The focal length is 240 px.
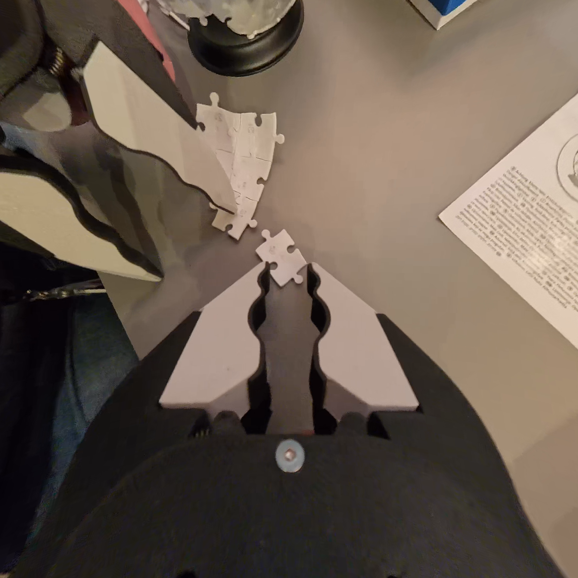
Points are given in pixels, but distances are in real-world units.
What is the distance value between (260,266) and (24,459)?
230mm

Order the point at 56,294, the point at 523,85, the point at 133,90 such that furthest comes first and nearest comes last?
1. the point at 56,294
2. the point at 523,85
3. the point at 133,90

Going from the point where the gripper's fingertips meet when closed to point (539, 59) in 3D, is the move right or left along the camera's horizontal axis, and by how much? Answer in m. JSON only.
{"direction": "right", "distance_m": 0.164}

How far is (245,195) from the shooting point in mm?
172

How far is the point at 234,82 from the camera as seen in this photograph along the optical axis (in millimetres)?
185

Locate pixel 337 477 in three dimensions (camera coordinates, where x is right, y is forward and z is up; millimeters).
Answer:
(9, 47, -36)

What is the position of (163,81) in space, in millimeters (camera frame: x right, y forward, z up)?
(-53, 101, 87)

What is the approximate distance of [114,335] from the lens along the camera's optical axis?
22.6 cm

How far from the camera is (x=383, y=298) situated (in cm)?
15.6

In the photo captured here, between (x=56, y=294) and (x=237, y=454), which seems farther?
(x=56, y=294)

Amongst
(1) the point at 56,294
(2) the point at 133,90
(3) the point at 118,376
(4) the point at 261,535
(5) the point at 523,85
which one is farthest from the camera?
(3) the point at 118,376

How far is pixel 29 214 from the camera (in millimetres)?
107

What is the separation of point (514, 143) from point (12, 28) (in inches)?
9.62

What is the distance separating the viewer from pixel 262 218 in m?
0.171

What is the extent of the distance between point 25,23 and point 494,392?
258mm

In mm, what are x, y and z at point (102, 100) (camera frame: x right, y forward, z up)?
(-74, 96, 75)

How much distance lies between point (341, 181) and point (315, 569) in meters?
0.178

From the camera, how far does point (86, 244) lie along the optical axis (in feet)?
0.411

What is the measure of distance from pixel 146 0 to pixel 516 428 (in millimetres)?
410

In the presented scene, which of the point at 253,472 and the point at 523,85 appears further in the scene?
the point at 523,85

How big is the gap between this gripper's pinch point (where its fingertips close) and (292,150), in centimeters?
8.7

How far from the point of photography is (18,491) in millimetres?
175

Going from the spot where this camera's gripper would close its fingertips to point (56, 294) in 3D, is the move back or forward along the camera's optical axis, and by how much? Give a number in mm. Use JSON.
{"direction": "forward", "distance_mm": 35}

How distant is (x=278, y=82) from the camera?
18.1 cm

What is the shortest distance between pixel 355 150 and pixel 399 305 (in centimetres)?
11.0

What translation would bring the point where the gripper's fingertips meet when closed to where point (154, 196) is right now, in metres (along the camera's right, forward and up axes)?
(-0.102, 0.030, 0.055)

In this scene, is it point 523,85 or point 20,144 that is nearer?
point 523,85
